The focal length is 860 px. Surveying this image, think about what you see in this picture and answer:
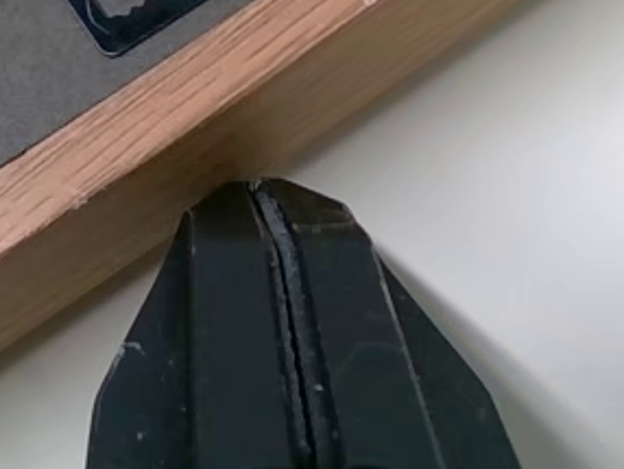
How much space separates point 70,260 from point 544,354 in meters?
0.053

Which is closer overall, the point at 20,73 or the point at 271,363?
the point at 271,363

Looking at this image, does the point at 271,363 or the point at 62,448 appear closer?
the point at 271,363

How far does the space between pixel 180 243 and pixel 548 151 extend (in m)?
0.050

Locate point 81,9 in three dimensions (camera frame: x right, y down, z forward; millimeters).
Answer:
(-26, -26, 95)

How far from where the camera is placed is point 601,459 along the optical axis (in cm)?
9.9

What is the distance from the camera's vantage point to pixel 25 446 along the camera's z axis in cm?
10.4

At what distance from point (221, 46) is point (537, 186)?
4.4 cm

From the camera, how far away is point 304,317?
0.234 ft

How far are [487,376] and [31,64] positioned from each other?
0.204 feet

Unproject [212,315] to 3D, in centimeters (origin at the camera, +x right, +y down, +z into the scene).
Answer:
(-0.8, 0.6, 6.9)

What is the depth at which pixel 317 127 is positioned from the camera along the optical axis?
10.0 centimetres

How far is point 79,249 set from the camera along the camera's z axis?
8.9cm

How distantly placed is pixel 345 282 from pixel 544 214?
4.2 centimetres

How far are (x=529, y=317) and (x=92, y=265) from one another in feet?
0.163

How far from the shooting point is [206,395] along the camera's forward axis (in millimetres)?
63

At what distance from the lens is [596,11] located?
117 millimetres

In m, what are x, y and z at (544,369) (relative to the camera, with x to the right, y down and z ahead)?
(0.025, 0.015, 0.103)

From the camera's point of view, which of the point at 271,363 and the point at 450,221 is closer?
the point at 271,363

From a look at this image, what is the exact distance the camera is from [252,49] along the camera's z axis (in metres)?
0.088

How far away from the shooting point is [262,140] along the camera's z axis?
95mm
